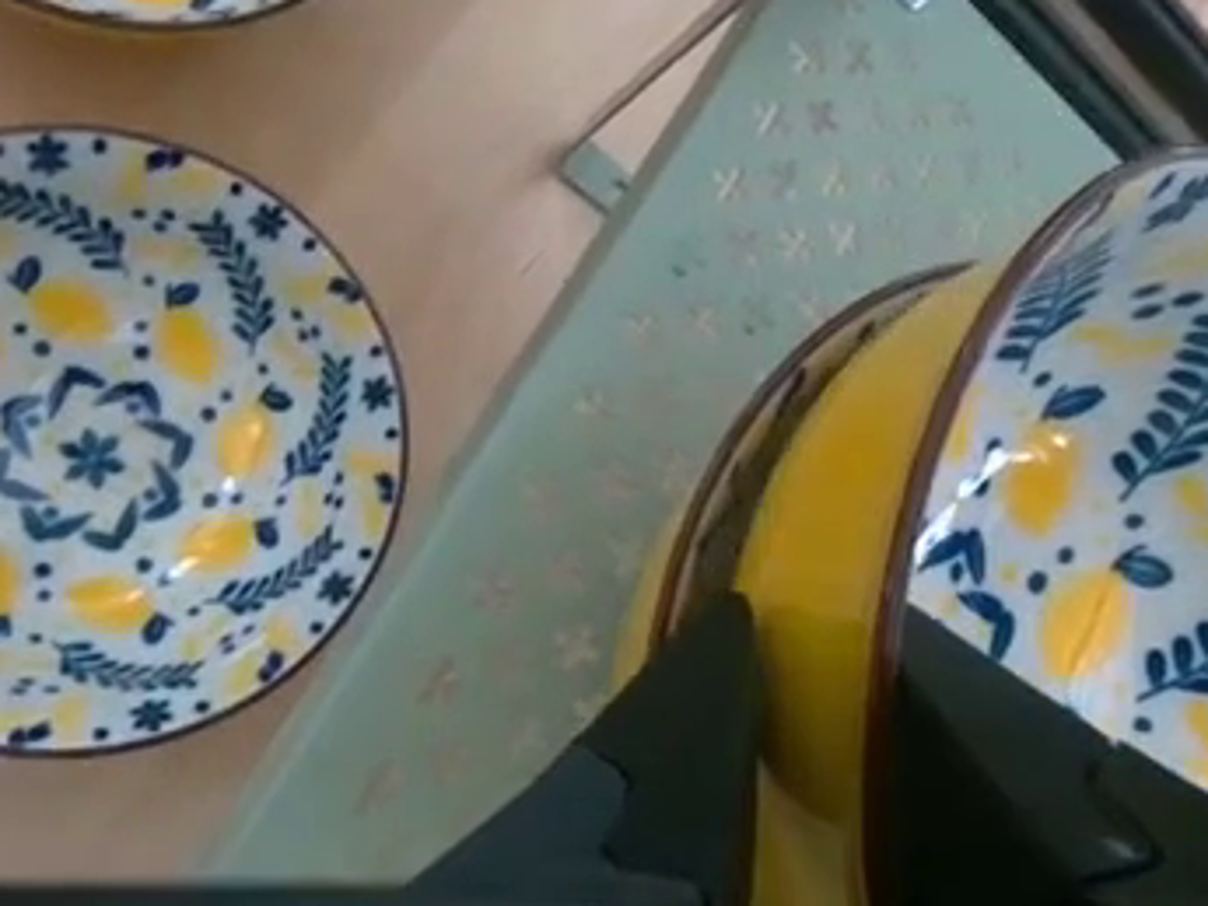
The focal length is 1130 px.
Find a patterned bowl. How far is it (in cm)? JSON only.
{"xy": [54, 407], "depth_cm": 25.4}
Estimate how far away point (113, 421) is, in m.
0.26
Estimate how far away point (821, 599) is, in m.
0.09
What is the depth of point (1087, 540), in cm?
16.2
